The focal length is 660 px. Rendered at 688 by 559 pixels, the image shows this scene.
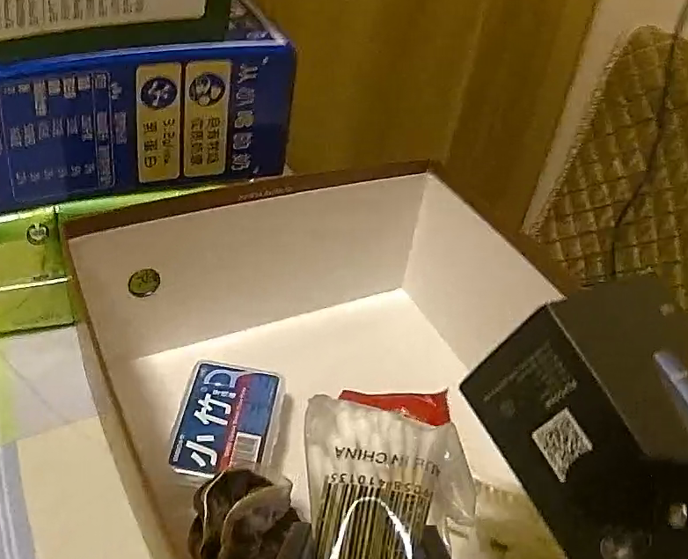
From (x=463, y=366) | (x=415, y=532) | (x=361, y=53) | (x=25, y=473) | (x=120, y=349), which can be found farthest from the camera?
(x=361, y=53)

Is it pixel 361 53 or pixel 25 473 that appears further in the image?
pixel 361 53

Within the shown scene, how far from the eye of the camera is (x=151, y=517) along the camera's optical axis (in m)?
0.22

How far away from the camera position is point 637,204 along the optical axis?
745 millimetres

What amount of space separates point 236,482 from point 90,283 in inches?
5.72

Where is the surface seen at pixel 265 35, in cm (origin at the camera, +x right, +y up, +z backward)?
(-4.9, 15.1, -38.4)

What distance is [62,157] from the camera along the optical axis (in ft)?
1.19

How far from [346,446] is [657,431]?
83mm

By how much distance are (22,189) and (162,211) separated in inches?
3.72

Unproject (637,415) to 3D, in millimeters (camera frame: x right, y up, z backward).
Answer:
(77, -34, -156)

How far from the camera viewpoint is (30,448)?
0.35 metres

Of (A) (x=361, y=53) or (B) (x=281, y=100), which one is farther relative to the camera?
(A) (x=361, y=53)

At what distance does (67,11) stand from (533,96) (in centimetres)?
68.0

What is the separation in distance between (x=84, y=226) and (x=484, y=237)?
0.785 feet

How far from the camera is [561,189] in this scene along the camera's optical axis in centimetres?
83.8

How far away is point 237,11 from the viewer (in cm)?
42.2

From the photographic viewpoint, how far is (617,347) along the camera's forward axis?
0.17 meters

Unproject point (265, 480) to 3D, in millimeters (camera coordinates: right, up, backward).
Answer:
(-41, -101, -320)

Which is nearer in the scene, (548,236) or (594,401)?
(594,401)

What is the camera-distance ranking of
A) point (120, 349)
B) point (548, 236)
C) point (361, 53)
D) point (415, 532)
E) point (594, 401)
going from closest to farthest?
point (415, 532) → point (594, 401) → point (120, 349) → point (361, 53) → point (548, 236)

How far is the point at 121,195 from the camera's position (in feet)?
1.29

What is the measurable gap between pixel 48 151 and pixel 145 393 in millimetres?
161

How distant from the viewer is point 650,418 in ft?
0.52
